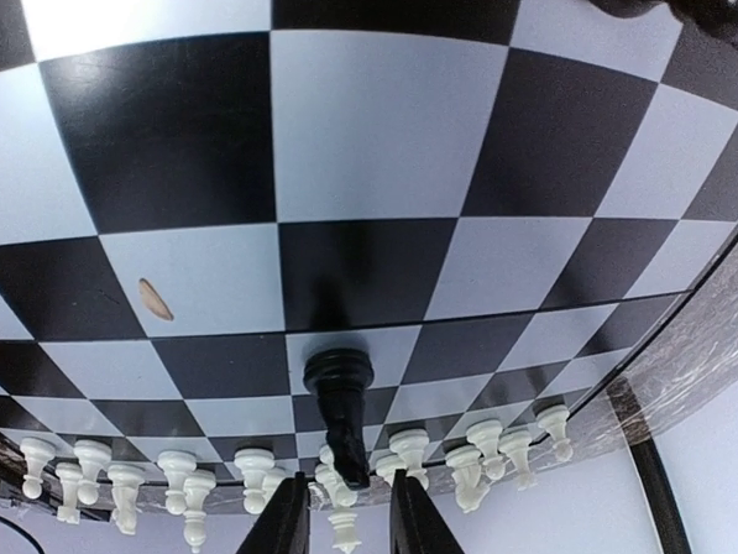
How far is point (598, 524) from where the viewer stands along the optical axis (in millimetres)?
450

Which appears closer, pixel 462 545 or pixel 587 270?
pixel 587 270

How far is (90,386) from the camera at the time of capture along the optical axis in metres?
0.099

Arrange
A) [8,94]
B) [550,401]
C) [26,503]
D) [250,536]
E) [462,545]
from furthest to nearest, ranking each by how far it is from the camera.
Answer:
[462,545], [26,503], [550,401], [250,536], [8,94]

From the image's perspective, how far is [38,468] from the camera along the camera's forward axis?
124 millimetres

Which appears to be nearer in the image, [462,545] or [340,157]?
[340,157]

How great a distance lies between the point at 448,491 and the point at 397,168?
1.279 ft

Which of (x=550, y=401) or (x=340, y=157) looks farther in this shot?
(x=550, y=401)

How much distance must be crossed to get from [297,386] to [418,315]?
41 millimetres

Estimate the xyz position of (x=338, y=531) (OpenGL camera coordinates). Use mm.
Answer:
(-12, -108, -158)

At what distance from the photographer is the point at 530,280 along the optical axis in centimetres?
9.3

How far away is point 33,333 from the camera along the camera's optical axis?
0.255ft

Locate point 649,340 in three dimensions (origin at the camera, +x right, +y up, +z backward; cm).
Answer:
(11.1, -2.5, -14.1)

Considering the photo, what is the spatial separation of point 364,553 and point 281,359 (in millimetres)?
406

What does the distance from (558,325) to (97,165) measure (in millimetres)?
116

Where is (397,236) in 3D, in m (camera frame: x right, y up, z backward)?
(0.005, 0.007, -0.075)

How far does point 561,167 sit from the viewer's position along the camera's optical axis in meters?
0.068

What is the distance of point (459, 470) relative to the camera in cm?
18.5

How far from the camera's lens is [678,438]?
469 millimetres

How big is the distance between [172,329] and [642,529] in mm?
672

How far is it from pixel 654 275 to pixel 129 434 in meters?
0.178

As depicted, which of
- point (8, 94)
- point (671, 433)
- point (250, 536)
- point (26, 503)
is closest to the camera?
point (8, 94)

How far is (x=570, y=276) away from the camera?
9.5 cm
